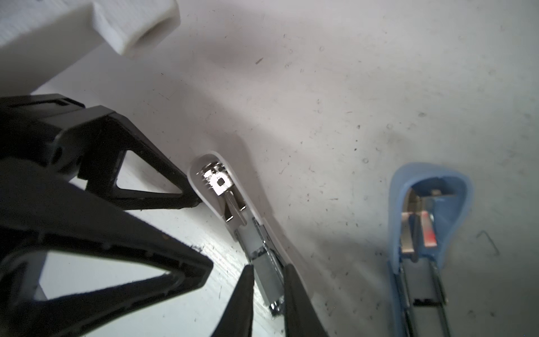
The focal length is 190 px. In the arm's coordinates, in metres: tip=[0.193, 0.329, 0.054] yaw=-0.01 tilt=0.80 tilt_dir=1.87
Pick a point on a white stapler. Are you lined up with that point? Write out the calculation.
White stapler: at (219, 182)
Where the gripper would land if lowered vertically: (277, 265)
Error right in the image ≈ -0.040 m
Error up in the image ≈ 0.050 m
Image right, in the arm's axes = (cos(yaw), sin(yaw)) = (cos(-0.01), sin(-0.01)) = (1.000, -0.010)
Image up, in the arm's axes = (-sin(yaw), cos(yaw)) = (0.010, 1.000)
Move = error right × image right + error up × image up = -0.040 × (1.000, -0.010) + 0.050 × (0.010, 1.000) = (-0.040, 0.050) m
New position = tip + move = (0.193, 0.329) + (-0.040, 0.050) = (0.153, 0.379) m
Length of the move = √((-0.040)² + 0.050²) = 0.064 m
Lined up (within 0.02 m)? 0.064 ≥ 0.02, so no
